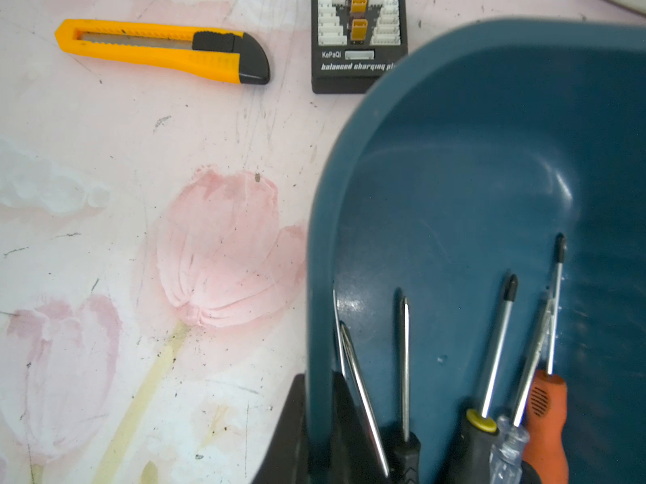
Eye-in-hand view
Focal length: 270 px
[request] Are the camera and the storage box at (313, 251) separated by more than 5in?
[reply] no
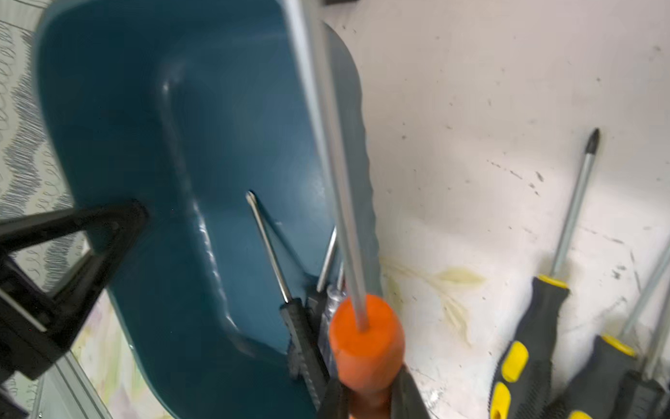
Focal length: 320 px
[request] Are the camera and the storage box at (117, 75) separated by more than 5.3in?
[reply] yes
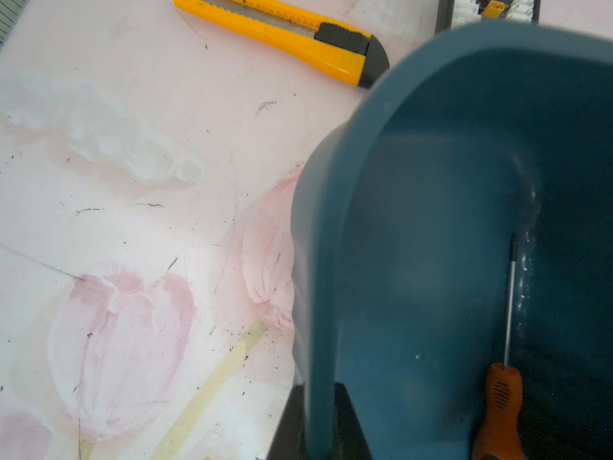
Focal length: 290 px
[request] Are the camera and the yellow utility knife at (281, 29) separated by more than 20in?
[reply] no
